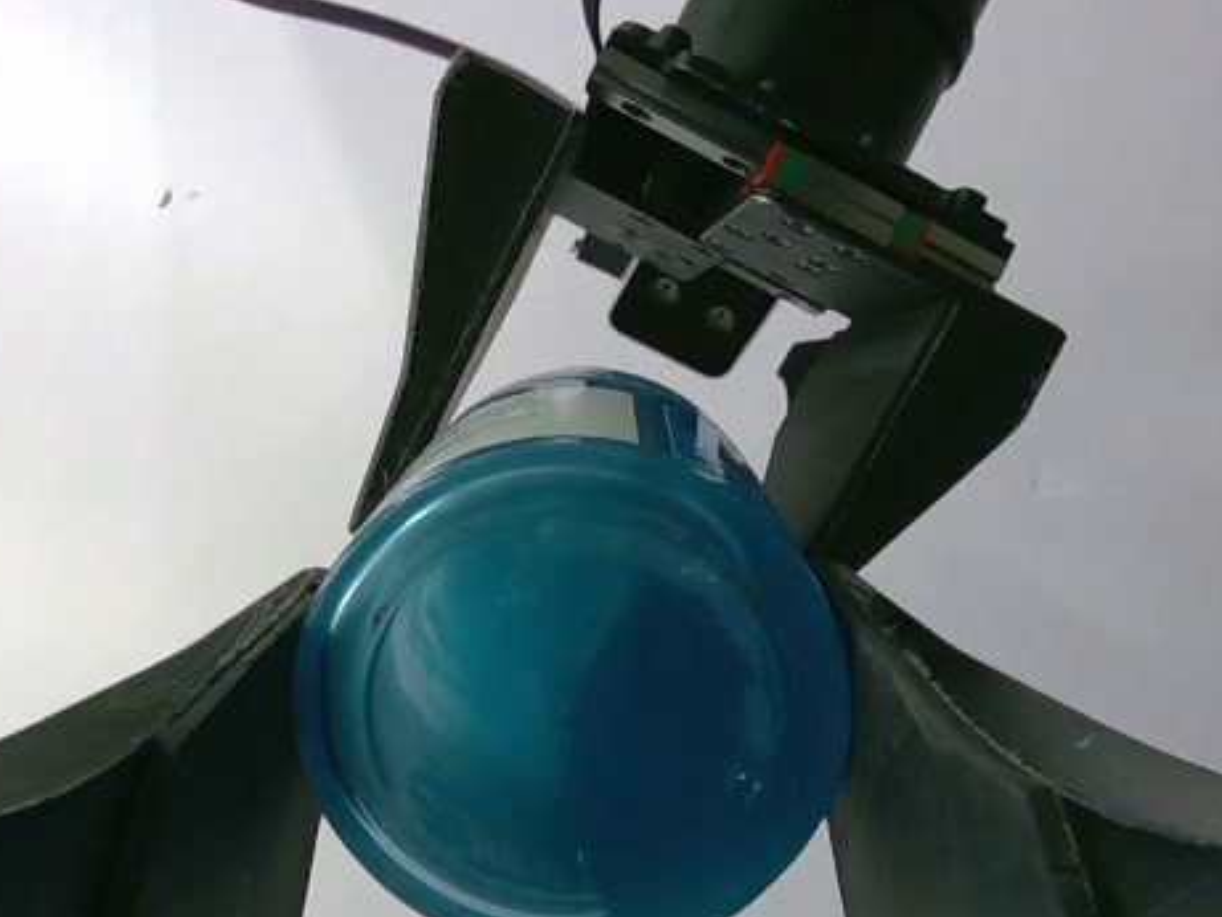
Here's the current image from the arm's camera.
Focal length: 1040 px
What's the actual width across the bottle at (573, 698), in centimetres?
It measures about 6 centimetres.
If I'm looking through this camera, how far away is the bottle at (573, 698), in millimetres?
Close to 119 millimetres.
